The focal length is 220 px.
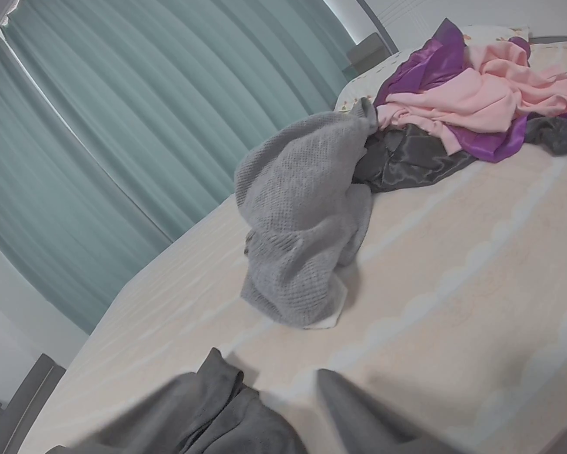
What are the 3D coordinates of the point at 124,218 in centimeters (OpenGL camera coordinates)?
(-109.7, 8.6, -134.4)

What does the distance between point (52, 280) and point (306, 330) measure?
98.49 inches

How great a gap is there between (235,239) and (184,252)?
1.169ft

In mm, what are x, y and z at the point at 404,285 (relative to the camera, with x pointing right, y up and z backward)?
(87, -38, -148)

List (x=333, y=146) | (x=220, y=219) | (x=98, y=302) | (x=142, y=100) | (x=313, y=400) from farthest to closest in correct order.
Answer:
(x=98, y=302) > (x=142, y=100) > (x=220, y=219) > (x=333, y=146) > (x=313, y=400)

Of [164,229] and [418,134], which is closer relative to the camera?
[418,134]

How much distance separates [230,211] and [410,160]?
1.945 ft

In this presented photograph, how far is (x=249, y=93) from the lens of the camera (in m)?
1.20

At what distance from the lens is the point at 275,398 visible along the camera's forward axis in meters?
0.12

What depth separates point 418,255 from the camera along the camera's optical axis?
6.35 inches

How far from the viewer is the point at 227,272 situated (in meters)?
0.34

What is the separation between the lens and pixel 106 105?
1.06m

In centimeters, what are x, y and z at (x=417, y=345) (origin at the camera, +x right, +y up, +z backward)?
(7.9, -6.3, -10.9)

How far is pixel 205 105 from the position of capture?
3.887 ft

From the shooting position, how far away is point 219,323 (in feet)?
0.78

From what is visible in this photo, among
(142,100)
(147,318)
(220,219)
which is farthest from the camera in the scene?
(142,100)

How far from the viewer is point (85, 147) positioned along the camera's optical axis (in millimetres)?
1119

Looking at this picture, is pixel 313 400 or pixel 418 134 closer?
pixel 313 400

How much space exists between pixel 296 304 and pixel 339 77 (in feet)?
5.03

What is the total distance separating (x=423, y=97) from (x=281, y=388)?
0.31 m

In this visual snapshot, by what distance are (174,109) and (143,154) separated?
0.34 m

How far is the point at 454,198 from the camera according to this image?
18.3cm

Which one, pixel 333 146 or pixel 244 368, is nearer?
pixel 244 368
